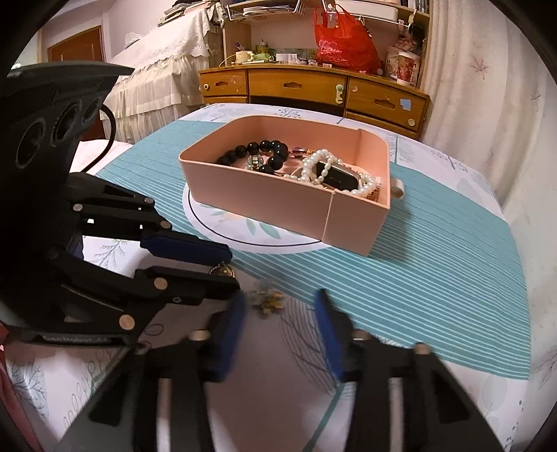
Compute the depth of the spot at [352, 306] in camera coordinates. Roughly is fine. Answer: roughly 126 millimetres
How much is the distance from the spot at [333, 194] to the spot at [131, 255]? Roughly is fine. Answer: roughly 168 millimetres
Which is farther from the spot the photo was taken from, the spot at [147, 117] or the spot at [214, 309]? Answer: the spot at [147, 117]
I need to know which of the spot at [333, 194] and the spot at [123, 175] is farther from the camera. Answer: the spot at [123, 175]
How do the spot at [218, 276] and the spot at [131, 255] compare, which is closer to the camera? Answer: the spot at [218, 276]
Work out how far the spot at [352, 306] is from the spot at [214, 309]. Roughly is fine. Answer: roughly 88 millimetres
